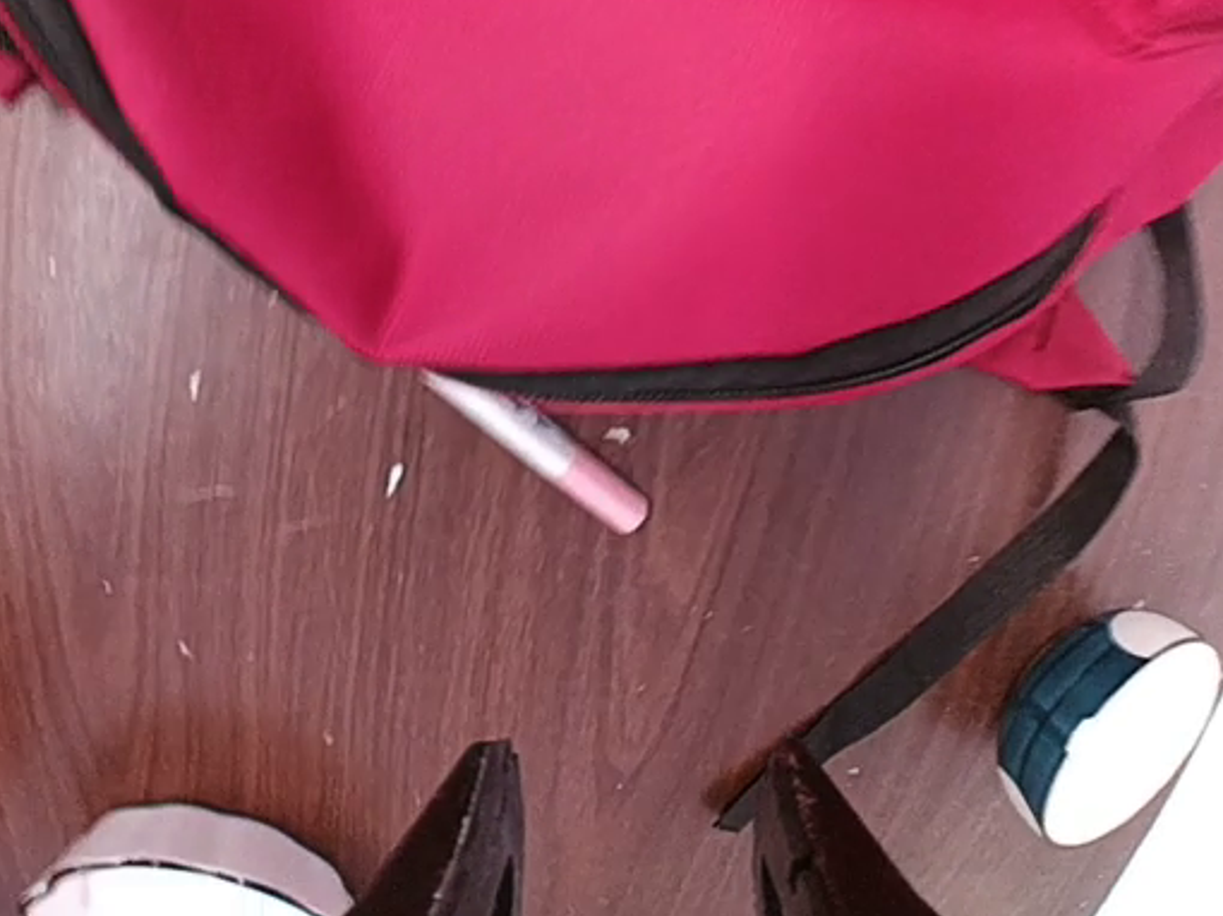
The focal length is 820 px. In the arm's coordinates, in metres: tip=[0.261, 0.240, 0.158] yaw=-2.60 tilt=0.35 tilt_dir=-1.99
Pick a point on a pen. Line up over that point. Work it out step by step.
Pen: at (543, 454)
Where the gripper would land: (488, 434)
Error right in the picture ≈ 0.015 m
Error up in the picture ≈ -0.007 m
Picture right, in the arm's axes = (cos(yaw), sin(yaw)) = (cos(-2.60), sin(-2.60)) = (-0.857, -0.516)
Picture up, in the arm's axes = (-sin(yaw), cos(yaw)) = (0.516, -0.857)
Move = error right × picture right + error up × picture up = 0.015 × (-0.857, -0.516) + (-0.007) × (0.516, -0.857) = (-0.016, -0.002) m
Goal = tip + move = (0.261, 0.240) + (-0.016, -0.002) = (0.245, 0.238) m
Length of the move = √((-0.016)² + (-0.002)²) = 0.016 m
Already lined up (within 0.02 m)? 0.016 < 0.02, so yes
